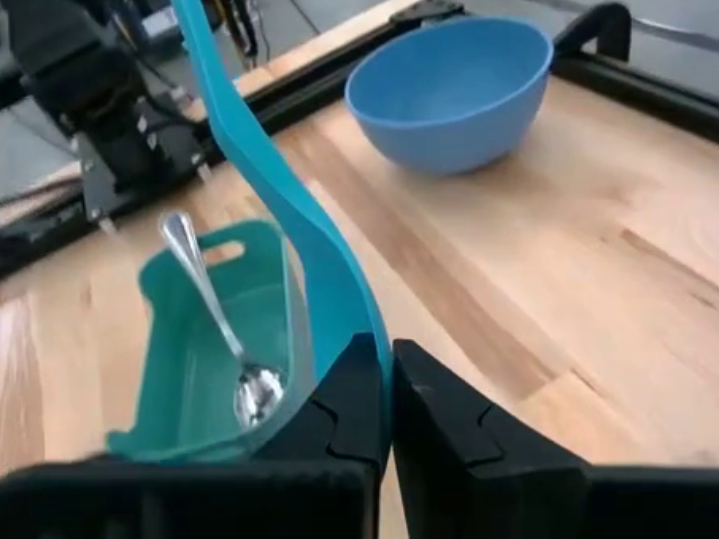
i need the depth for the point at [476, 393]
Give it in centimetres. No need to be exact.
Answer:
~8 centimetres
I'd like the distance from the camera to the point at [422, 417]. Give it in centimetres. No need to be exact.
Answer:
~7 centimetres
Which of the point at [427, 371] and the point at [695, 243] is the camera farther from?
Answer:
the point at [695, 243]
I want the one farther from the camera, the point at [462, 152] or the point at [688, 328].
Answer:
the point at [462, 152]
